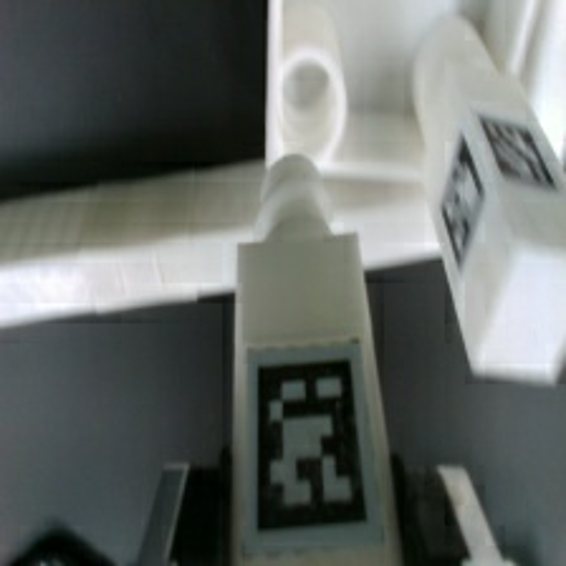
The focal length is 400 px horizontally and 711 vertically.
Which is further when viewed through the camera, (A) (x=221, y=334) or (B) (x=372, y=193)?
(A) (x=221, y=334)

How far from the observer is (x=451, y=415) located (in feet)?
0.988

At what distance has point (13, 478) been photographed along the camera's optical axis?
31.4cm

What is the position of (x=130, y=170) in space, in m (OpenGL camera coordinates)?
(-0.082, 0.032, -0.208)

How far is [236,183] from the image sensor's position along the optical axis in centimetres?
20.4

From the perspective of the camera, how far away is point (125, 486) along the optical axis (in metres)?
0.323

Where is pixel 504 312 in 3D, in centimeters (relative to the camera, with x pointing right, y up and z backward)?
(6.9, -0.6, -12.8)

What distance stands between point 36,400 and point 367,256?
0.234 m

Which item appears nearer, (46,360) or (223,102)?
(223,102)

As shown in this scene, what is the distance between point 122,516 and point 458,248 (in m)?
0.304

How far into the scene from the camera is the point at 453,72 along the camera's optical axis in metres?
0.164

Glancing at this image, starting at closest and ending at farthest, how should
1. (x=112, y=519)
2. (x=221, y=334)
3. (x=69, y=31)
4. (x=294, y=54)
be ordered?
(x=294, y=54) → (x=69, y=31) → (x=221, y=334) → (x=112, y=519)

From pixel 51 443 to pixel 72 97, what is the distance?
0.568ft

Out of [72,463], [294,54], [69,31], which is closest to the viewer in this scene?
[294,54]

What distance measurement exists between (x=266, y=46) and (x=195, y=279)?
72 mm

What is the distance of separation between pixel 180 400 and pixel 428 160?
0.625ft

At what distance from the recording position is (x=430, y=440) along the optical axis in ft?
1.028

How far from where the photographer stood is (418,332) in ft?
0.864

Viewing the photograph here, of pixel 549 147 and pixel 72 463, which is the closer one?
pixel 549 147

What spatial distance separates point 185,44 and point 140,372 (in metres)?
0.139

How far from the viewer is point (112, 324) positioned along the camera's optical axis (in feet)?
0.823

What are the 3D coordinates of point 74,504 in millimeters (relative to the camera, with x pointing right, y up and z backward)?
(-175, -105, -330)

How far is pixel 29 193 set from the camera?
0.693ft
